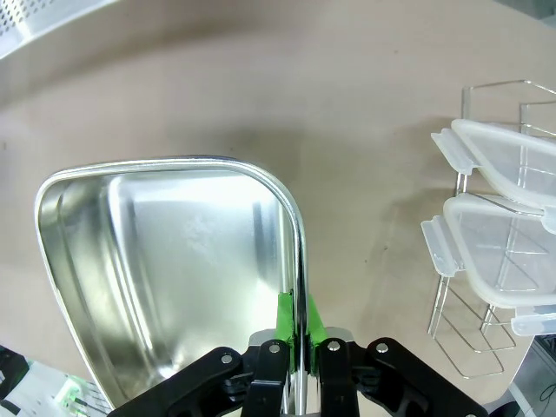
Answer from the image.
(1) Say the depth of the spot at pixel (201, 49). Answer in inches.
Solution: 11.3 in
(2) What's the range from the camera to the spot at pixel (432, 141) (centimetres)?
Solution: 29.4 cm
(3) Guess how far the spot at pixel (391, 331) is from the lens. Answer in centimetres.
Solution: 35.7 cm
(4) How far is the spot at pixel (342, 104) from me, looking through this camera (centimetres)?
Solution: 29.3 cm
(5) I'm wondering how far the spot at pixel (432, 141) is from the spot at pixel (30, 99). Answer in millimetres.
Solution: 497 mm
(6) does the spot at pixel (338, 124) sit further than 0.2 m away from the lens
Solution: yes
